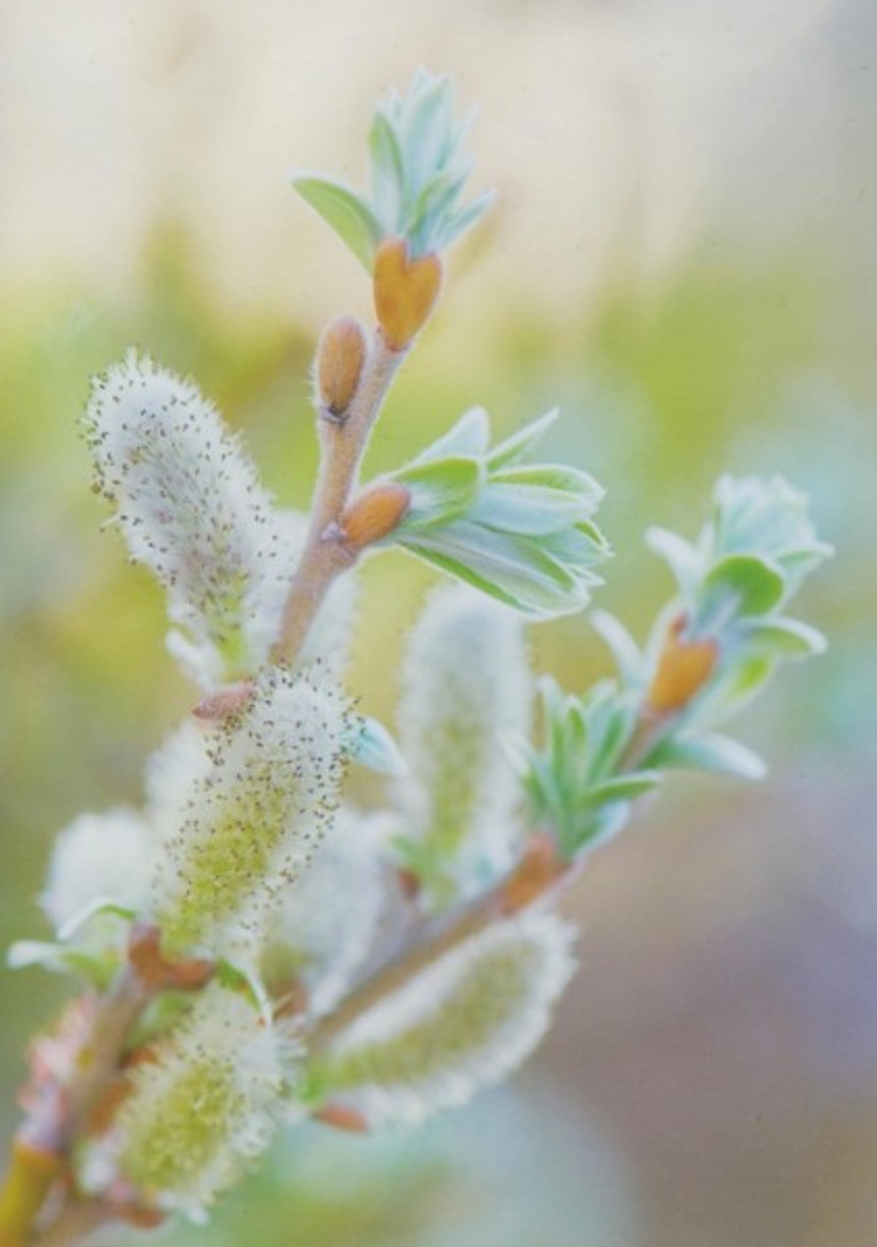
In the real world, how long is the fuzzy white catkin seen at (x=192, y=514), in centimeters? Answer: 3.0 cm
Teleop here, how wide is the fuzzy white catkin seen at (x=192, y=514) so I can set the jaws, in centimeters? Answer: 1.3 cm
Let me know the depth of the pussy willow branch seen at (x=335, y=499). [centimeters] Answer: 22.7 cm
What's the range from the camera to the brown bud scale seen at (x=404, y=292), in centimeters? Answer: 22.9 cm
